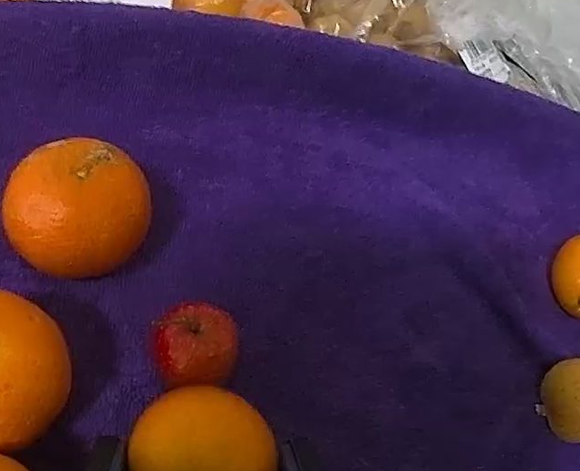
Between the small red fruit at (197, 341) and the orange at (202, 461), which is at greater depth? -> the small red fruit
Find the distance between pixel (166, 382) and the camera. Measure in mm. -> 130 mm
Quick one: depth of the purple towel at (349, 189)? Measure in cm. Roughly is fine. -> 20 cm
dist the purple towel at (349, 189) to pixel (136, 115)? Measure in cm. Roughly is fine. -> 8 cm
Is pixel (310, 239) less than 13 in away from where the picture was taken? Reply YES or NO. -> YES
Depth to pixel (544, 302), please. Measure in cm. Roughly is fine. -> 20 cm
